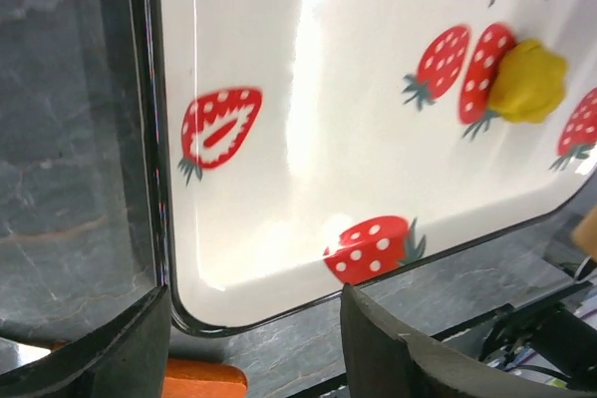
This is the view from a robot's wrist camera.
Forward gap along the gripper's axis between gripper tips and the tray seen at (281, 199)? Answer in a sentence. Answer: Ignoring sideways offset, the tray seen at (281, 199) is ahead of the fingertips along the gripper's axis by 3 inches.
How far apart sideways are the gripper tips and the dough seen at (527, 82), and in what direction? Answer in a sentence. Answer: I need to move sideways to line up with the dough seen at (527, 82), and the move is 6 inches right.
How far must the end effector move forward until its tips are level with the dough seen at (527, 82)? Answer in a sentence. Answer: The gripper's remaining advance to be level with the dough seen at (527, 82) is 5 inches.
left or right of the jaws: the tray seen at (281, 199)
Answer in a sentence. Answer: Aligning the TCP with the tray seen at (281, 199) requires a shift to the right.
